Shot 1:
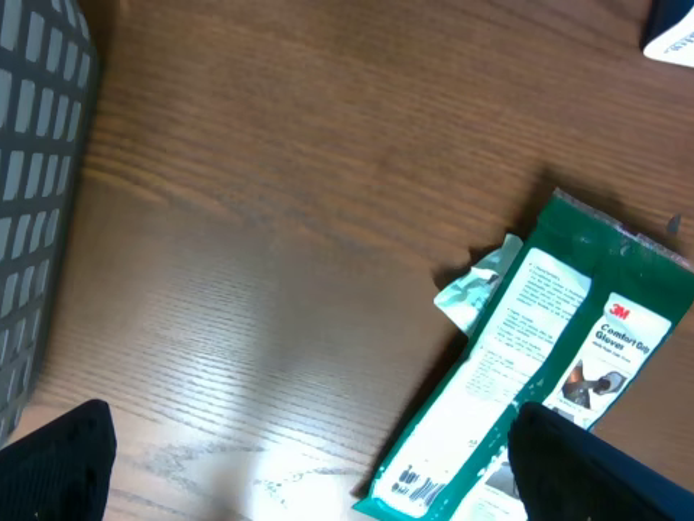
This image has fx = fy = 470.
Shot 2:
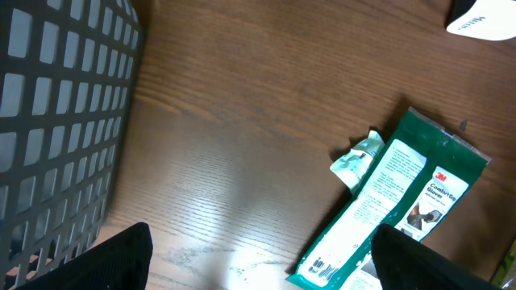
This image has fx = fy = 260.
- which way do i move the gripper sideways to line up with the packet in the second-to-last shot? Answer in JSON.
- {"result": "right"}
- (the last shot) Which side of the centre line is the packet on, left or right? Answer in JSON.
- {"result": "right"}
